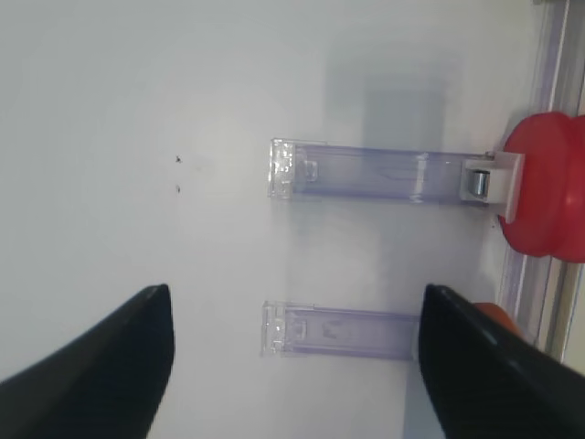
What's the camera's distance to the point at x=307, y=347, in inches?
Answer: About 12.7 inches from the camera.
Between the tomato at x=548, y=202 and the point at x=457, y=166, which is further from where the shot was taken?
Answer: The point at x=457, y=166 is the more distant one.
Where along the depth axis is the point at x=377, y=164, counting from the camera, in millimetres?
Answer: Its depth is about 300 millimetres.
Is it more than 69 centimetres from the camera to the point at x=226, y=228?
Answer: No
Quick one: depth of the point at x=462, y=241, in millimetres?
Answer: The camera is 307 millimetres from the point at x=462, y=241.
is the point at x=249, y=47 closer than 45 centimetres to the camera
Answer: Yes
